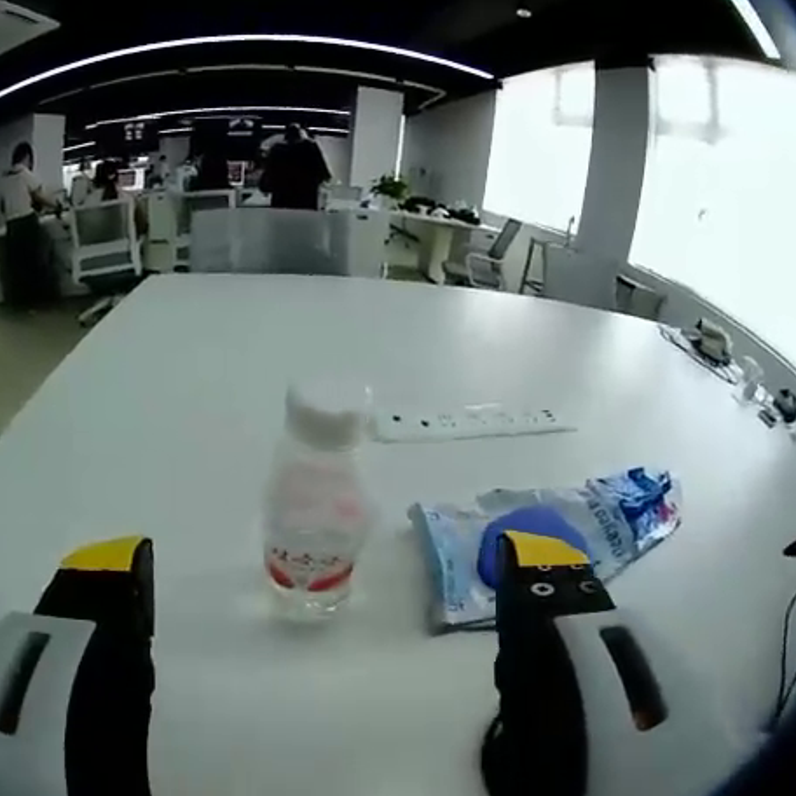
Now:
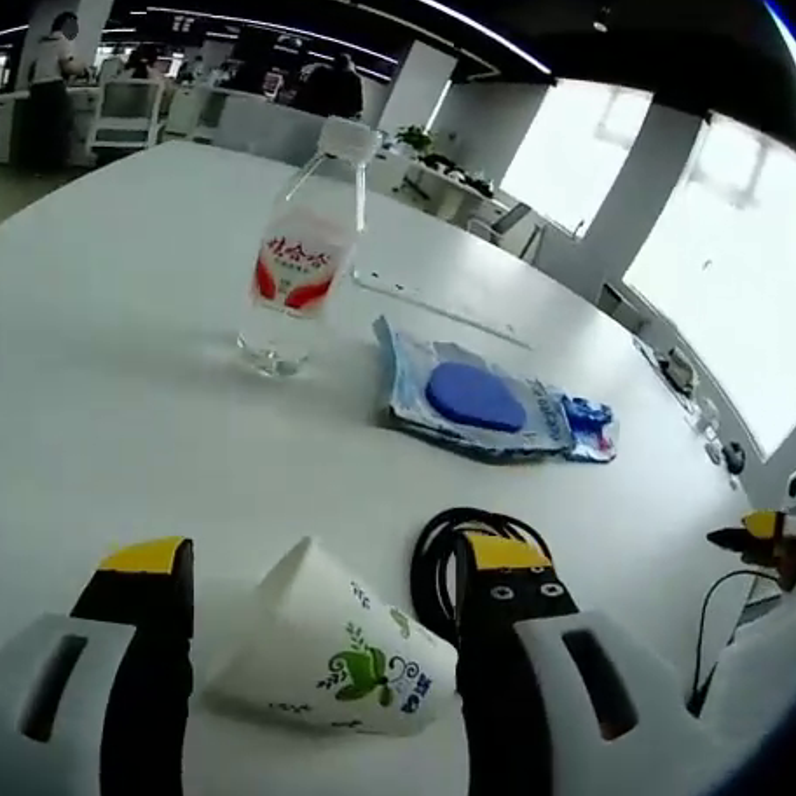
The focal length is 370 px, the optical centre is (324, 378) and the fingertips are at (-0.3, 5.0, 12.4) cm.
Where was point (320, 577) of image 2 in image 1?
out of view
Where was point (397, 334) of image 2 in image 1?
[435, 514]
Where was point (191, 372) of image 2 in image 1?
[234, 634]
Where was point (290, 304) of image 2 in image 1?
[314, 589]
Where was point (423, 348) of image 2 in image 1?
[466, 514]
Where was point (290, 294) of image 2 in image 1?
[310, 584]
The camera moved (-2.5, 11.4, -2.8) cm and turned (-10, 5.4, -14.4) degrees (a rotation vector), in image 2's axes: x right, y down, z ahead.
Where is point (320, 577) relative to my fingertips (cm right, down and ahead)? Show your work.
Match in image 1: out of view, so can't triangulate
Depth ≈ 11.1 cm
Right of the camera ≈ -0.2 cm
Down from the camera ≈ 6.7 cm
Offset = (right, down, depth) - fingertips = (-0.2, 6.7, 11.1) - (-0.3, 5.0, 12.4) = (0.1, 1.7, -1.3) cm
Between the fingers? maybe
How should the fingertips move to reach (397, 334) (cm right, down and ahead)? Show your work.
Match in image 1: (435, 514)
Lens distortion: too large to triangulate
Depth ≈ 32.4 cm
Right of the camera = (x - centre x) × depth / focal length = (397 - 324) × 32.4 / 370 = 6.4 cm
Down from the camera = (y - centre y) × depth / focal length = (334 - 378) × 32.4 / 370 = -3.9 cm
Offset = (right, down, depth) - fingertips = (6.4, -3.9, 32.4) - (-0.3, 5.0, 12.4) = (6.7, -8.9, 20.0) cm
Between the fingers? no
